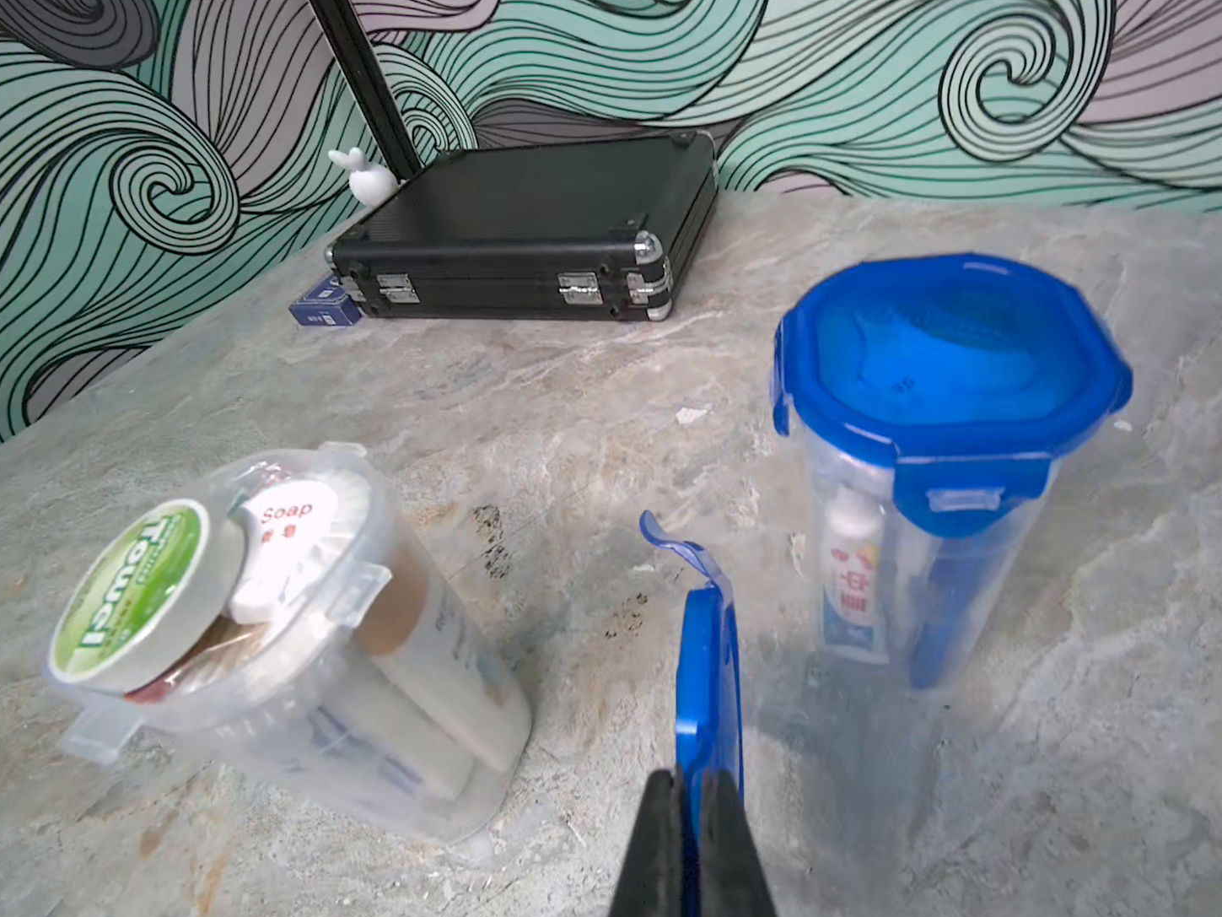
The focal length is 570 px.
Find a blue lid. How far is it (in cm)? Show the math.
Pixel: (952, 368)
Edges: (816, 286), (1065, 453)
Span in the image = √((1065 - 816)² + (453 - 286)²) = 300 px
True span ≈ 8.5 cm
Depth = focal length · true span / span in the image = 570 · 8.5 / 300 = 16.1 cm
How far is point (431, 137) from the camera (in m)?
0.766
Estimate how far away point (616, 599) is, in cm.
29.7
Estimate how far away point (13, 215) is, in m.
0.500
